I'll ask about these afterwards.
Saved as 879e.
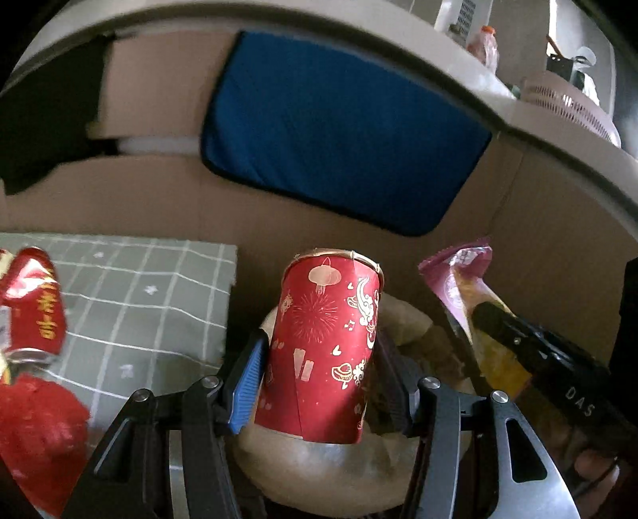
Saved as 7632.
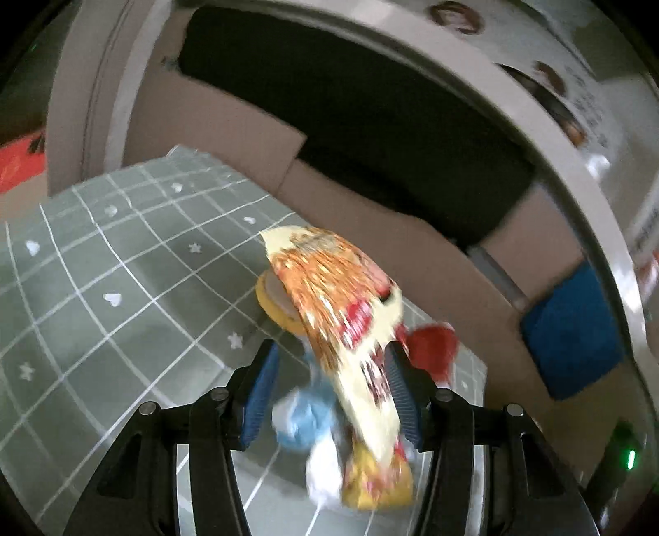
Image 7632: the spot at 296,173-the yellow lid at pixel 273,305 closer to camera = The yellow lid at pixel 273,305.
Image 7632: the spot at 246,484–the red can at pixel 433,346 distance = 7.3in.
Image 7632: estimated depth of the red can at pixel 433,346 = 8.2in.
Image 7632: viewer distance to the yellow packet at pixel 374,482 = 5.1in.
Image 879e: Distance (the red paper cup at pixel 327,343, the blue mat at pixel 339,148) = 9.4in.
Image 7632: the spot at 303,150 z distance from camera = 13.0in.
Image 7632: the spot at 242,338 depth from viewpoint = 7.4in.
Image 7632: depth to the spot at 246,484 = 4.4in.
